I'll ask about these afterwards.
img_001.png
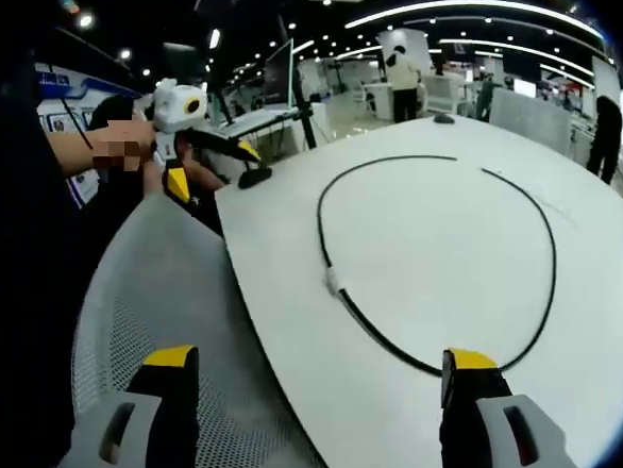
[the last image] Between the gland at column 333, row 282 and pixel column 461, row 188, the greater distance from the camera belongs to pixel column 461, row 188.
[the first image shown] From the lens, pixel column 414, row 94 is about 2704 mm away.
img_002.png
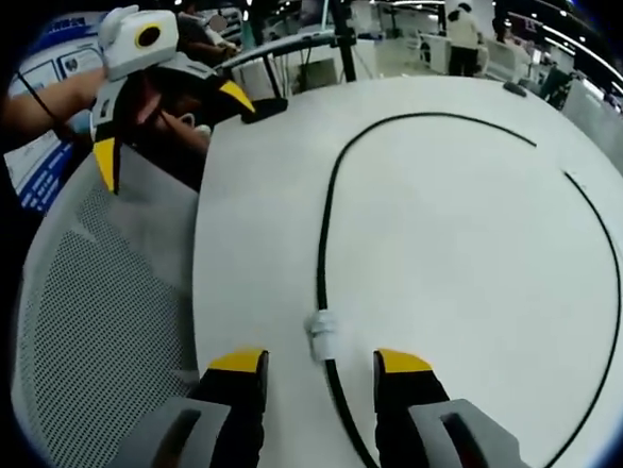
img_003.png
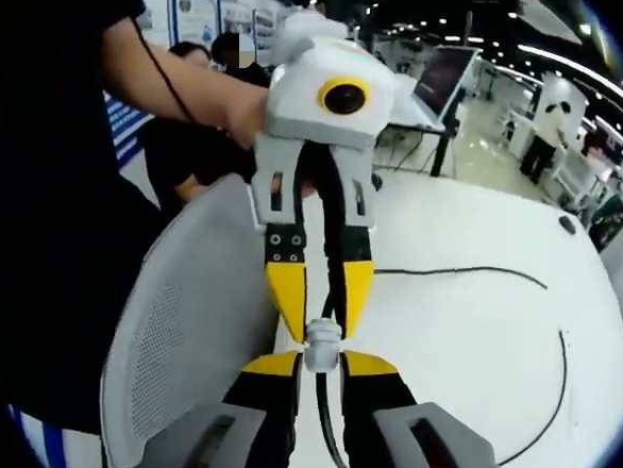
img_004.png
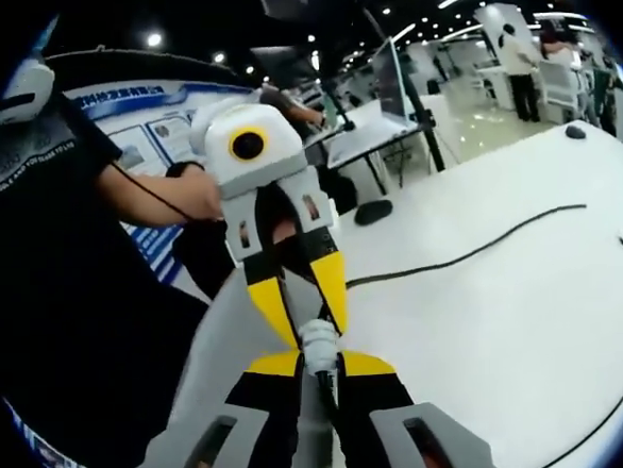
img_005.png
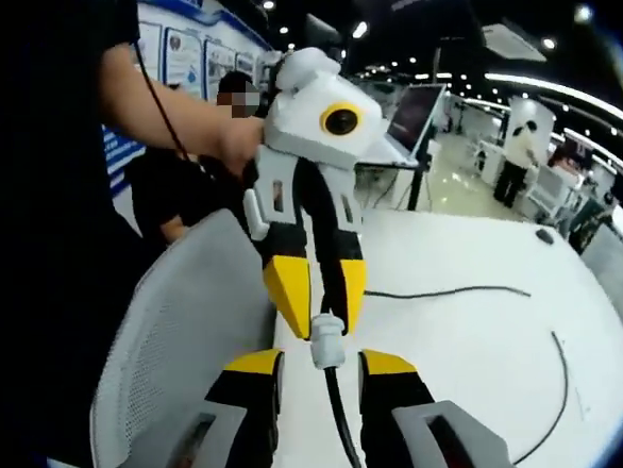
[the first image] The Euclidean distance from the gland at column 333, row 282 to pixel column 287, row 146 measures 2044 mm.
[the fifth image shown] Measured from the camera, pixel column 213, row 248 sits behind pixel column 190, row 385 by 96 mm.
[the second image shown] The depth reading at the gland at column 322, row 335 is 139 mm.
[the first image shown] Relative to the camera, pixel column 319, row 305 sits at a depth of 247 mm.
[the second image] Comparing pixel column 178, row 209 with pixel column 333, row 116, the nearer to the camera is pixel column 178, row 209.
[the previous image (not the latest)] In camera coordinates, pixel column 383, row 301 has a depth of 330 mm.
